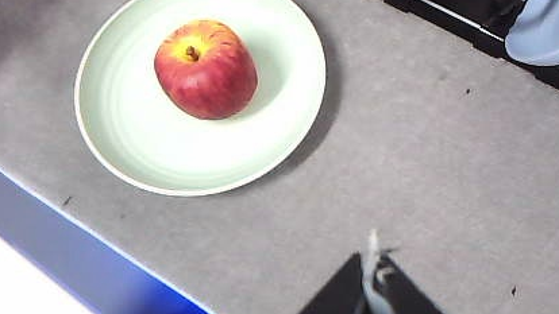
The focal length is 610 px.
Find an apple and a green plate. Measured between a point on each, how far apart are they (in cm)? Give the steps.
Apple: pixel (205, 69), depth ~ 44.0 cm
Green plate: pixel (146, 135), depth ~ 48.8 cm
Gap in the image plane ~ 7.6 cm
Depth gap = 48.8 - 44.0 = 4.8 cm
Distance = sqrt(gap in the image plane**2 + depth gap**2) = sqrt(7.6**2 + 4.8**2) = 9.0 cm
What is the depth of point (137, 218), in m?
0.47
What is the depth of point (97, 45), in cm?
50.2
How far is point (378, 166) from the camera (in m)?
0.48
